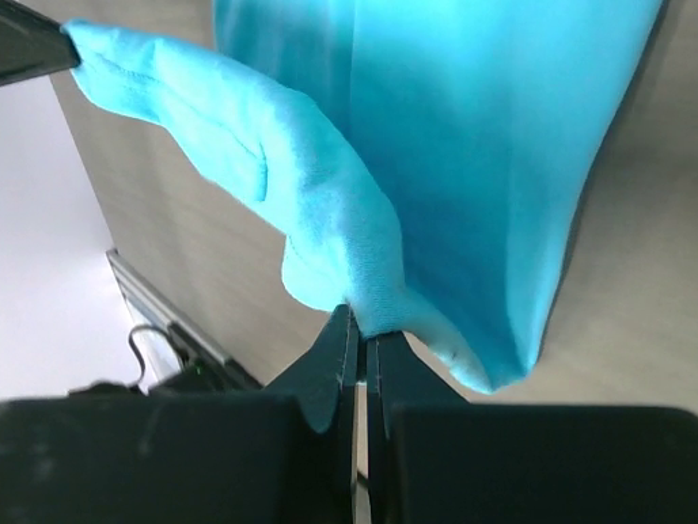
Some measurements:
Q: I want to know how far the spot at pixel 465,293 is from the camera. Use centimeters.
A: It's about 20cm away.
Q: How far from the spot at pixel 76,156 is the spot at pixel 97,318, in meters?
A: Looks like 0.25m.
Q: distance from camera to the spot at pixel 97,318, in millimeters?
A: It's roughly 808mm from the lens.
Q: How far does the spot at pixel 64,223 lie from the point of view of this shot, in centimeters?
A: The camera is 72cm from the spot at pixel 64,223.
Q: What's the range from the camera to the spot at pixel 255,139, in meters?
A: Depth: 0.18m.
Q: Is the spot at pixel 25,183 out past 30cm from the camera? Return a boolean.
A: true
